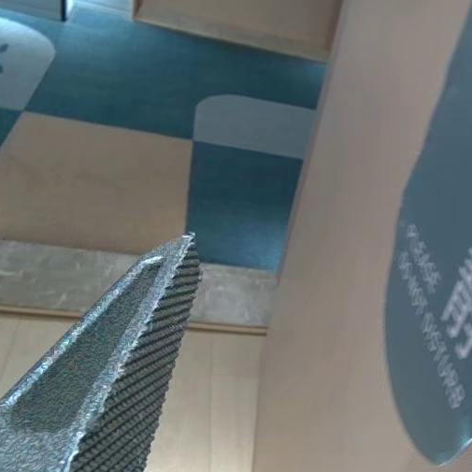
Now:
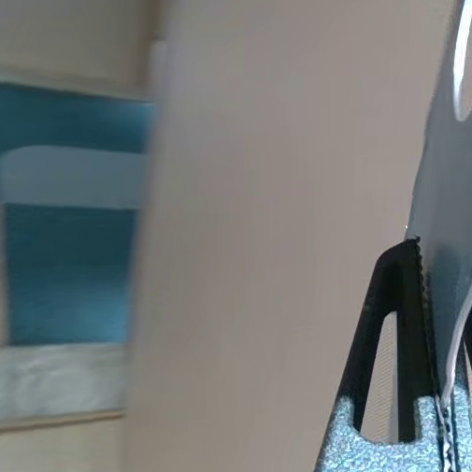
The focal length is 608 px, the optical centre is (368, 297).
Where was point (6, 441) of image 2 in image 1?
hidden
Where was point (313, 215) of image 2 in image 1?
[427, 120]
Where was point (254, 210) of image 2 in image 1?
[387, 127]
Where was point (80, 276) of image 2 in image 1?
[250, 211]
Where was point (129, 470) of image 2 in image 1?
[264, 377]
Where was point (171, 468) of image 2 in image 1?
[295, 364]
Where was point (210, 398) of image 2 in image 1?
[332, 296]
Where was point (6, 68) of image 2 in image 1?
[215, 25]
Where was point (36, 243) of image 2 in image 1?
[218, 178]
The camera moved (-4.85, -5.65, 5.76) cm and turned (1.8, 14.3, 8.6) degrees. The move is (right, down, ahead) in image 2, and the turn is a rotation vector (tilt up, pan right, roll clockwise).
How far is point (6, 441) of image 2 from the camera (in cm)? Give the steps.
Match in image 1: hidden, so can't triangulate
Depth: about 113.7 cm
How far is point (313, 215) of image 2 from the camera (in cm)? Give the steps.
Match in image 1: (427, 120)
Lens distortion: small
Corrected for the turn = (427, 120) rotated by (-1.8, -14.3, -8.6) degrees = (249, 143)
Parallax in y = 143 - 215 = -72 px
Pixels from centre = 143 - 297 = -154 px
Depth = (focal length * move down - pixels from centre * move ahead) / parallax = (608 * (-5.65) - (-154) * 5.76) / (-72) = (-3435.2 - (-887.04)) / (-72) = -2548.16 / (-72) = 35.4 cm
